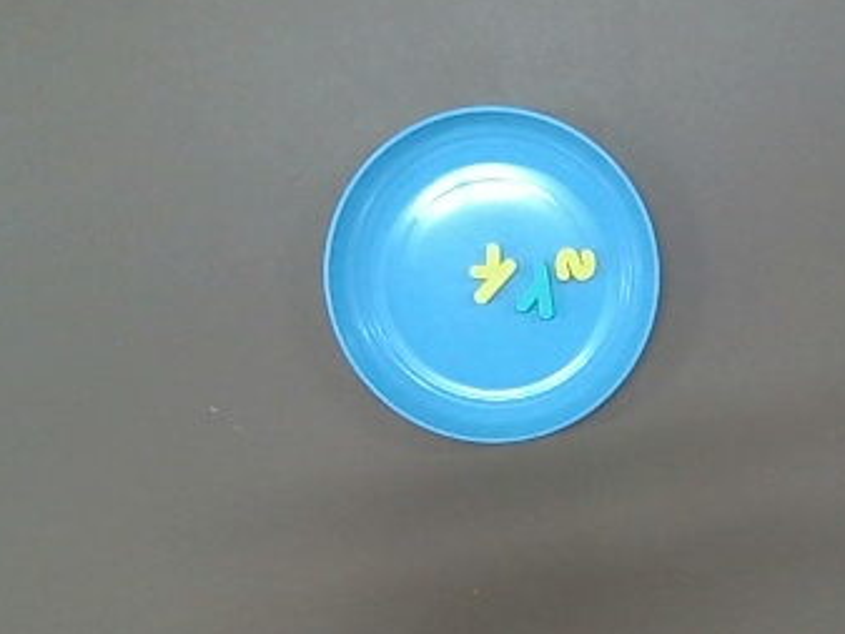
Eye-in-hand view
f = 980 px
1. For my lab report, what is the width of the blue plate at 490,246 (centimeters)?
Approximately 19.8 centimeters
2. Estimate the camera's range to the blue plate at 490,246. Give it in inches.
Approximately 23.2 inches
